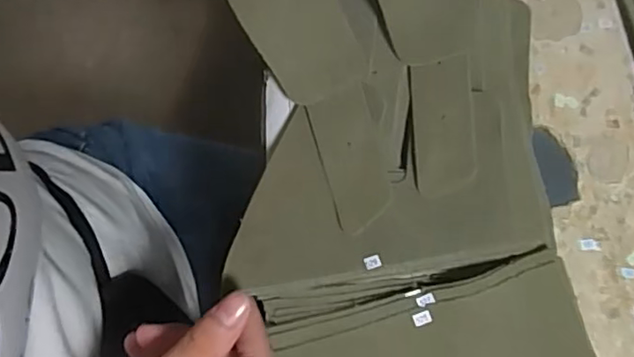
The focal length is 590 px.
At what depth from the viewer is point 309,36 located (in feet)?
0.957

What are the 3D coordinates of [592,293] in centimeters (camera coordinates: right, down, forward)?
(13.7, 5.6, 30.4)

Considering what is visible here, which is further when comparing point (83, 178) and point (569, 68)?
point (83, 178)

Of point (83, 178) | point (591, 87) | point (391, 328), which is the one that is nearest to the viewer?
point (391, 328)

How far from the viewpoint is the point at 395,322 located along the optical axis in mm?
288

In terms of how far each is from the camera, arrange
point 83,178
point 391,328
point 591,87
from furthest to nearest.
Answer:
point 83,178
point 591,87
point 391,328

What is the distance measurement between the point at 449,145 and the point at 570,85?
8.4 centimetres

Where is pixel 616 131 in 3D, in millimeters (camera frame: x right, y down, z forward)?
(159, -26, 314)

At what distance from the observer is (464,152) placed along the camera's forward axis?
288mm

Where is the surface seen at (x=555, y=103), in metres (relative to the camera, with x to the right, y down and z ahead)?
(0.128, -0.041, 0.317)

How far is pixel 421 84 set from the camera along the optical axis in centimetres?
29.7

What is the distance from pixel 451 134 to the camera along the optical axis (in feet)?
0.953

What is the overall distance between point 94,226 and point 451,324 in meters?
0.231

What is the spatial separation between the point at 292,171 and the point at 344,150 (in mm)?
28

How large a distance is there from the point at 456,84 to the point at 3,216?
8.13 inches

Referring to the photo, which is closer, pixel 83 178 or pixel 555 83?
pixel 555 83

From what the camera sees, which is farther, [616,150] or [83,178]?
[83,178]

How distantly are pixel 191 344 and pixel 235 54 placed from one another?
100.5 centimetres

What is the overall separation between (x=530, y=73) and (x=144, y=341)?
0.239m

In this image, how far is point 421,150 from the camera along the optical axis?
295mm

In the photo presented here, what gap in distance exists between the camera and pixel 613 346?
0.301 metres

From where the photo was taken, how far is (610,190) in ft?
1.018

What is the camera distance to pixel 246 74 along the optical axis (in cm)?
120.2
